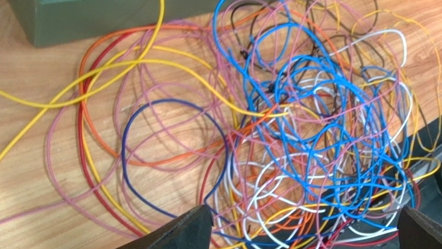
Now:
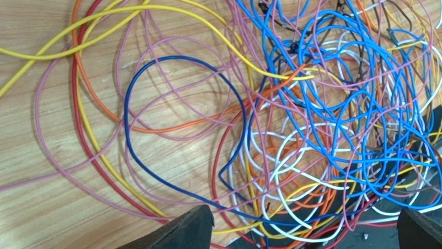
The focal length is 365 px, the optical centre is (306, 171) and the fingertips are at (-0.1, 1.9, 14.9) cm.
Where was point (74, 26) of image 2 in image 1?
[81, 79]
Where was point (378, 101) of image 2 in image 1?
[350, 132]
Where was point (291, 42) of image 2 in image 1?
[270, 83]
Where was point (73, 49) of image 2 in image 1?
[79, 98]
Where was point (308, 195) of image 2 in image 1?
[287, 218]
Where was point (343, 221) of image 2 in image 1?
[320, 242]
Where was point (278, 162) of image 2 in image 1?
[256, 189]
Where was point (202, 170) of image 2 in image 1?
[190, 197]
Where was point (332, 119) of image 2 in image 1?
[306, 150]
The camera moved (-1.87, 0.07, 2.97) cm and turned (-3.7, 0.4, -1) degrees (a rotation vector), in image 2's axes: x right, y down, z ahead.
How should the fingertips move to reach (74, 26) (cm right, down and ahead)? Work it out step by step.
In image 1: (81, 79)
Lens distortion: small
With the camera's turn undone = (81, 79) rotated by (3.7, -0.4, 1) degrees = (75, 49)
Shift in y = 49 - 26 = 23 px
Pixels from centre = 49 - 171 = -122 px
Depth = (focal length × move down - pixels from centre × move ahead) / shift = (365 × 0.07 - (-122) × 2.97) / 23 = (25.55 - (-362.34)) / 23 = 387.89 / 23 = 16.9 cm
Right of the camera ≈ -10.9 cm
Down from the camera ≈ -6.8 cm
Offset = (right, down, depth) - fingertips = (-10.9, -6.8, 16.9) - (-0.1, 1.9, 14.9) = (-10.8, -8.7, 2.0) cm
Is that point where the fingertips would close? no
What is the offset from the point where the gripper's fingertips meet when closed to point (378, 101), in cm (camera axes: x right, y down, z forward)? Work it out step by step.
In image 1: (350, 132)
Lens distortion: small
With the camera's turn undone = (350, 132) rotated by (3.7, -0.4, 1) degrees = (349, 109)
Shift in x = 349 - 378 = -29 px
Pixels from centre = 349 - 306 = 43 px
Depth = (focal length × move right - pixels from centre × move ahead) / shift = (365 × (-1.87) - 43 × 2.97) / (-29) = (-682.55 - 127.71) / (-29) = -810.26 / (-29) = 27.9 cm
Right of the camera = (x - centre x) × depth / focal length = (378 - 306) × 27.9 / 365 = 5.5 cm
Down from the camera = (y - centre y) × depth / focal length = (101 - 171) × 27.9 / 365 = -5.4 cm
Offset = (right, down, depth) - fingertips = (5.5, -5.4, 27.9) - (-0.1, 1.9, 14.9) = (5.6, -7.3, 13.0) cm
Is that point where the fingertips would close? no
